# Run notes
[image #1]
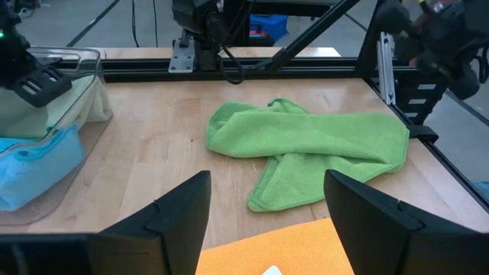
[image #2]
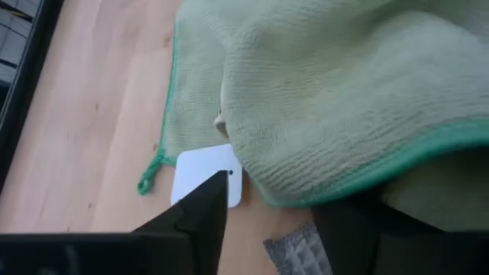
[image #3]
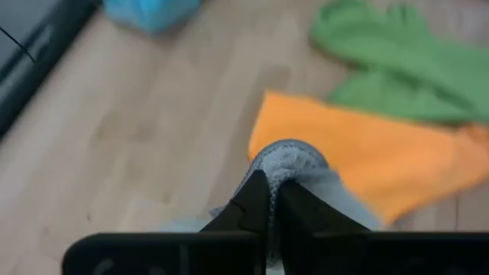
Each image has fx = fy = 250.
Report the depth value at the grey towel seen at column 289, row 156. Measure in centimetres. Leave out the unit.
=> 10.3
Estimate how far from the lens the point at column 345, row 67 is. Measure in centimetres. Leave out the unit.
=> 38.8
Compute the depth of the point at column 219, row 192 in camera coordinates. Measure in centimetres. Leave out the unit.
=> 31.8
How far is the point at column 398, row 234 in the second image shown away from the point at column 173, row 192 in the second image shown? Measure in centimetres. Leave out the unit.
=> 12.7
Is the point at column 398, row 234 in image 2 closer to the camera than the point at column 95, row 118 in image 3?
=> Yes
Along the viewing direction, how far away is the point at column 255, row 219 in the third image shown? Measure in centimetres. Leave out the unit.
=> 6.4
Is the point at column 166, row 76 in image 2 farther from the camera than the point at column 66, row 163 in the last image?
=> No
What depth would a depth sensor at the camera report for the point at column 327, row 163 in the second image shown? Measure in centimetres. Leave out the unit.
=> 7.9
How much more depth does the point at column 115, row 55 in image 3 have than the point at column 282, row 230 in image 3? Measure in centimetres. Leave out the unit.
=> 30.5
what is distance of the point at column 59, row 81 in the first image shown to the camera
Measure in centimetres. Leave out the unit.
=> 32.4
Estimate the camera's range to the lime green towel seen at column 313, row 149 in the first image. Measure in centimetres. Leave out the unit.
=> 36.3
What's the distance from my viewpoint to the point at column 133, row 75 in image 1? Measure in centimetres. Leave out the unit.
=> 52.0
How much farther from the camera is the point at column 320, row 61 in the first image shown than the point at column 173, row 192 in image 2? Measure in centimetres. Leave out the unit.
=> 44.3
